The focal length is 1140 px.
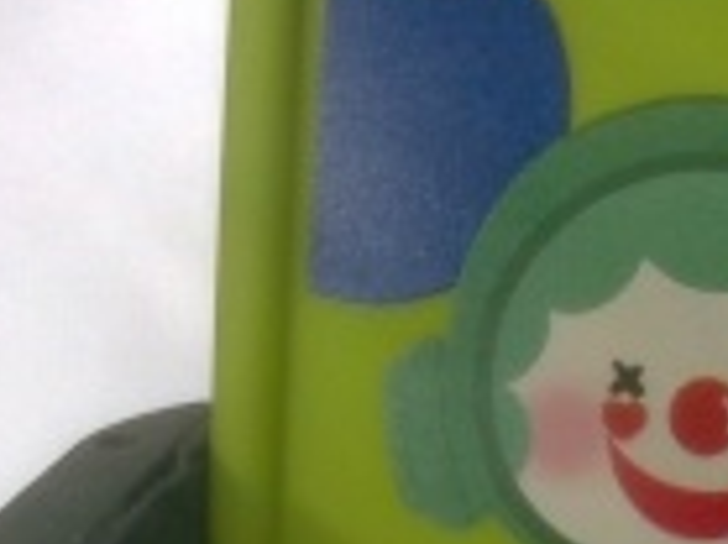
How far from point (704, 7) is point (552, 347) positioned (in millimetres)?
25

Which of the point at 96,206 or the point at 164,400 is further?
the point at 96,206

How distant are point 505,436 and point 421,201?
0.017 meters

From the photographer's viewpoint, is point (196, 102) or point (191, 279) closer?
point (191, 279)

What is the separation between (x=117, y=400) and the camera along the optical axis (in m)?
0.205

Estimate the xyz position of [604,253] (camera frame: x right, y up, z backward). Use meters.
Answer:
(0.016, 0.001, -0.076)

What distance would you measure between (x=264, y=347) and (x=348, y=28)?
0.074 feet

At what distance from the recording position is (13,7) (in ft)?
0.872

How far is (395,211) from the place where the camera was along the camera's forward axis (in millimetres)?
80

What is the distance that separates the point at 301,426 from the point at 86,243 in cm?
15.2

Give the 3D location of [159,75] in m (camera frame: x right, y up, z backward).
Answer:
(-0.040, 0.039, -0.247)

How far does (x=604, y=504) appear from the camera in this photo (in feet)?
0.251

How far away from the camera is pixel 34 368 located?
0.212 m

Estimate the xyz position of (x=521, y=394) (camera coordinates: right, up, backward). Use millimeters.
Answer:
(11, -8, -78)

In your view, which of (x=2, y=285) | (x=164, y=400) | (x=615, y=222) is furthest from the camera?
(x=2, y=285)

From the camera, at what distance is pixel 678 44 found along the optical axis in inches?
2.97

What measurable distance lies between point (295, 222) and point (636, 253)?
23 mm

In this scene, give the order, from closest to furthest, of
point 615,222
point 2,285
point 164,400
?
point 615,222 < point 164,400 < point 2,285

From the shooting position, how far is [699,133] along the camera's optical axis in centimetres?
7.5

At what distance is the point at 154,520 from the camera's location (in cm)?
7.5

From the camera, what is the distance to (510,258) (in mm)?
78

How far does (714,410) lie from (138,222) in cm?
16.6
